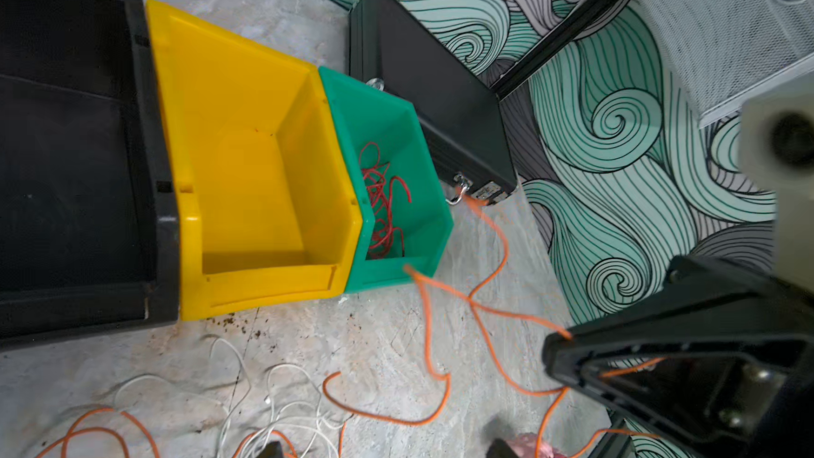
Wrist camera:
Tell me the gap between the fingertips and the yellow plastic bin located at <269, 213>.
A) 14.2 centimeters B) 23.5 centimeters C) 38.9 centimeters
B
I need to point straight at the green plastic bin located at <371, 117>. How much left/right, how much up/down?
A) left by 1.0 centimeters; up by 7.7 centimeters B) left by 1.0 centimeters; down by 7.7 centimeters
A
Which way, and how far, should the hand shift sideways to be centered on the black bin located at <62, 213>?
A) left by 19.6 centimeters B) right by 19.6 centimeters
A
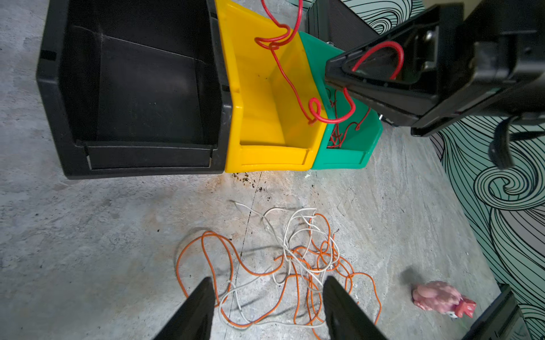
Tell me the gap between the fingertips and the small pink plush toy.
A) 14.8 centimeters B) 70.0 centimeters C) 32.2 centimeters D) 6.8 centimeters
C
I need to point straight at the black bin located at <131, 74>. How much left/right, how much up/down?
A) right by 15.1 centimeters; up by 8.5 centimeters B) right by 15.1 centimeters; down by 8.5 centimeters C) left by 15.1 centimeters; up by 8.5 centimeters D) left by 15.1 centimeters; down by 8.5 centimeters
C
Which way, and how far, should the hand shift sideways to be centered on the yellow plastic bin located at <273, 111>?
right by 1.2 centimeters
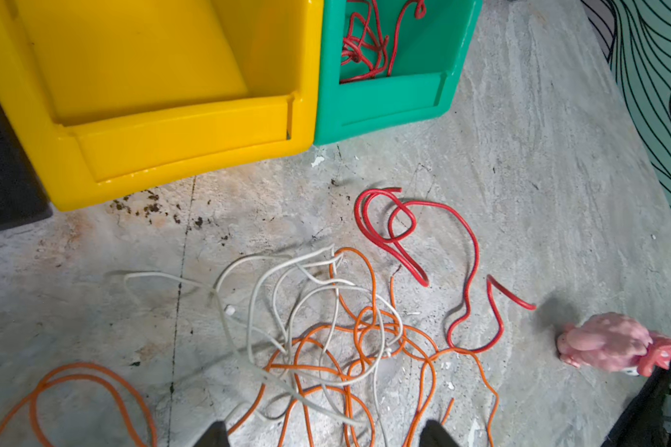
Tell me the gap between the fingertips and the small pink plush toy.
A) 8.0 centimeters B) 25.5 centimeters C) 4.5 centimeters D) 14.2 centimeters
B
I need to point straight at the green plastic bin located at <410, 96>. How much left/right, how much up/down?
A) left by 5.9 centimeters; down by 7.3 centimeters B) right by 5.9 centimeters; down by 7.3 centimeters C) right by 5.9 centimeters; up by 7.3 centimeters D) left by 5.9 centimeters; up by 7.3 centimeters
C
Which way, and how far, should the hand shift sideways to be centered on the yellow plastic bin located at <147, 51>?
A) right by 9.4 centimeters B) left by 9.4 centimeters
B
